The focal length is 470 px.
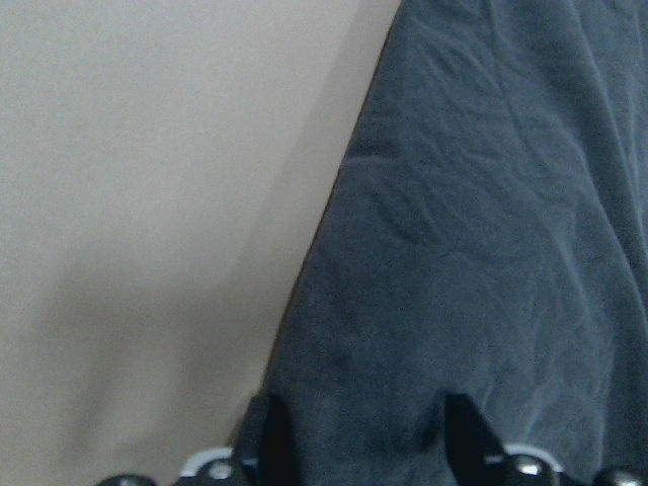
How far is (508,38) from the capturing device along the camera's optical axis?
0.715 feet

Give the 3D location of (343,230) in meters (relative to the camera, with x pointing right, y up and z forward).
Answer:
(0.007, 0.005, 0.164)

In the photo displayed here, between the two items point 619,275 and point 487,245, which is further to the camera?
point 619,275

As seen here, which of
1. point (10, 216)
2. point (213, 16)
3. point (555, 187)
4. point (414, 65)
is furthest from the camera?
point (555, 187)

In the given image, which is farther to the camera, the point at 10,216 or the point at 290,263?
the point at 290,263

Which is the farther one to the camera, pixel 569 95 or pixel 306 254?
pixel 569 95

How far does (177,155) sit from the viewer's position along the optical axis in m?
0.14

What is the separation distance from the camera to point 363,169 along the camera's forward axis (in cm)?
17.1

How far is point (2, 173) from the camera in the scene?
112mm

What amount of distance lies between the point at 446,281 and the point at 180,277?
99 millimetres

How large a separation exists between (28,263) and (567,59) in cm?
24.5

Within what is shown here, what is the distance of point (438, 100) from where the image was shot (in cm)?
19.1

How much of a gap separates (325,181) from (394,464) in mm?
99

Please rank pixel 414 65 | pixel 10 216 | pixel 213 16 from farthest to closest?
pixel 414 65 > pixel 213 16 > pixel 10 216

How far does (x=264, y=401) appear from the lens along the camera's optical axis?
0.455 ft

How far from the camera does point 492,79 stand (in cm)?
21.1

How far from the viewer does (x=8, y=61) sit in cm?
11.4

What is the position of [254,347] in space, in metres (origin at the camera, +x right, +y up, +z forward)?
(-0.022, -0.032, 0.146)

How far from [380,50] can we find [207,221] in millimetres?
101

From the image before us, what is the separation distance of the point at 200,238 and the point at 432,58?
4.78 inches

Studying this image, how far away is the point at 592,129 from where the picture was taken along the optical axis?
0.787 ft

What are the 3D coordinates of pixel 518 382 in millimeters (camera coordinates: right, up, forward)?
(82, -58, 199)

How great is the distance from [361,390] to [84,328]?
0.09 meters
